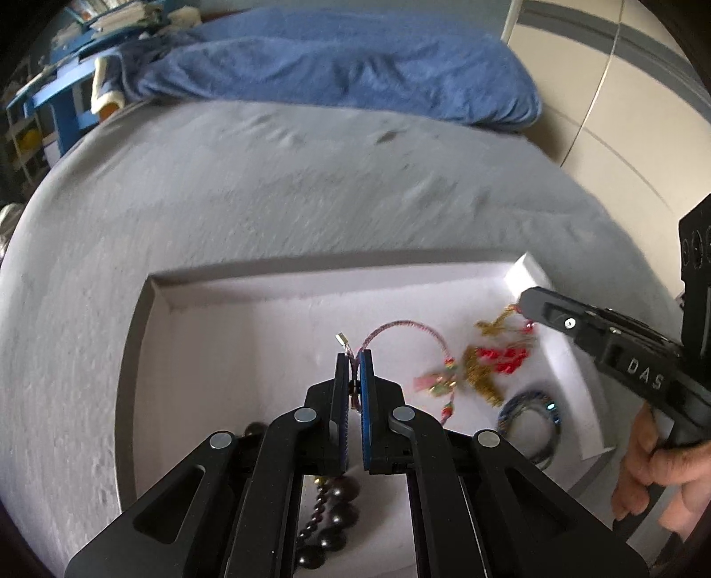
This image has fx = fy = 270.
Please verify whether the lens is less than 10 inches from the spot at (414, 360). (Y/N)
Y
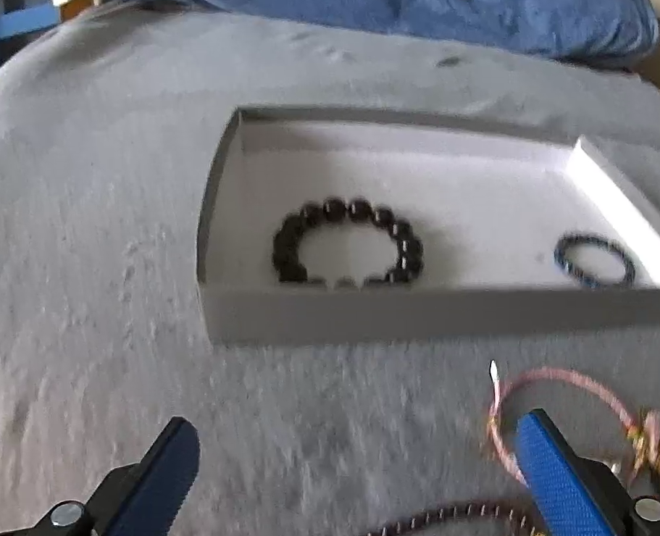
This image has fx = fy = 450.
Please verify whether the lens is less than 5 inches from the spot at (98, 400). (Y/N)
N
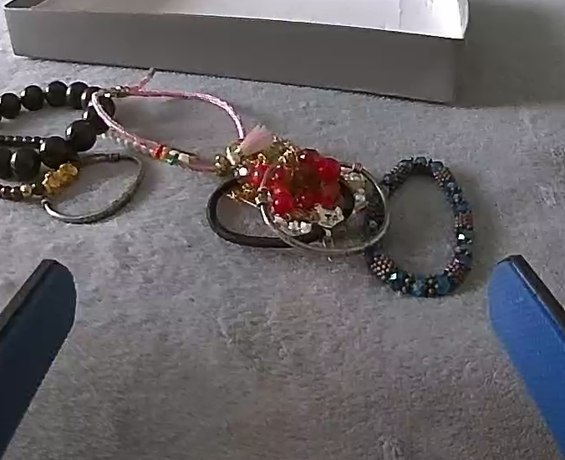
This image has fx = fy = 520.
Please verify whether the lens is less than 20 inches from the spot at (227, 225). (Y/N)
Y
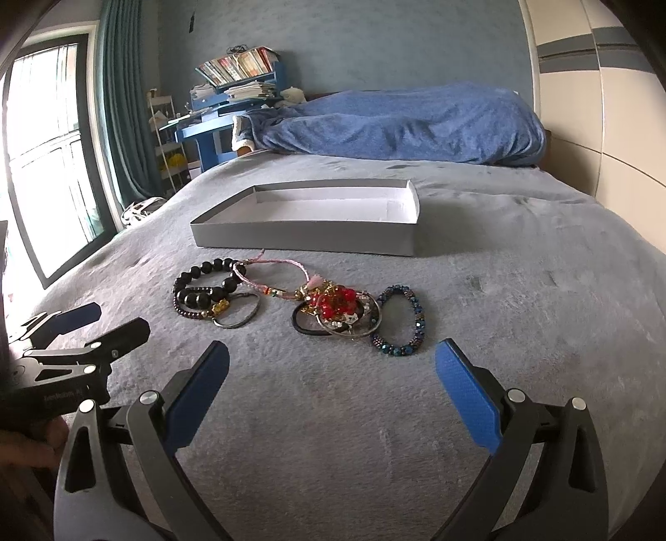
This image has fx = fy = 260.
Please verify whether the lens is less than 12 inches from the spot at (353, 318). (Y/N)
Y
